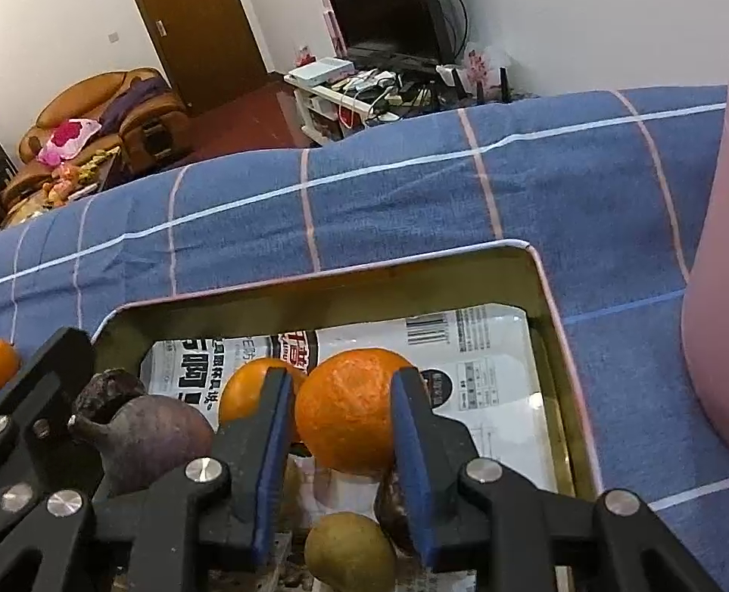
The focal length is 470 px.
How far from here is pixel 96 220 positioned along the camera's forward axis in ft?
0.945

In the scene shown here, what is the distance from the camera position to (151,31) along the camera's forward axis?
3382 mm

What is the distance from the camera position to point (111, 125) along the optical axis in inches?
116.23

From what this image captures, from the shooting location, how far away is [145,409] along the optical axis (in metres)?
0.155

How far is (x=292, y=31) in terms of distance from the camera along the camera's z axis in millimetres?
3002

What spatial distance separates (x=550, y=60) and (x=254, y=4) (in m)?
3.507

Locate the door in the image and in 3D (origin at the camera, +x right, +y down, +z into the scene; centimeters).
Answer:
(188, 5), at (-158.0, -263.1, 341.6)

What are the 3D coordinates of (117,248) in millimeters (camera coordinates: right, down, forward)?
(-160, -29, 272)

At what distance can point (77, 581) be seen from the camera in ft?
0.167

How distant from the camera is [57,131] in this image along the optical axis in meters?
2.858

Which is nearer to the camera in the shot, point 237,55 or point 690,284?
point 690,284

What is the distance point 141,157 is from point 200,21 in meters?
1.658

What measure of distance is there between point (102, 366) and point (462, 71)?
131.2cm

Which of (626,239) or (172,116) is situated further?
(172,116)

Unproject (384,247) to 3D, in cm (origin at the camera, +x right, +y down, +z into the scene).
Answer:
(0.9, -2.3, 22.2)

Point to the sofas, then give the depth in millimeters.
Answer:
[104,118], 2984 millimeters

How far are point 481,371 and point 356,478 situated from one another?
6.6cm

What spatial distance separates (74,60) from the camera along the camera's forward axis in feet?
10.396

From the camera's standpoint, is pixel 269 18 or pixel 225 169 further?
pixel 269 18
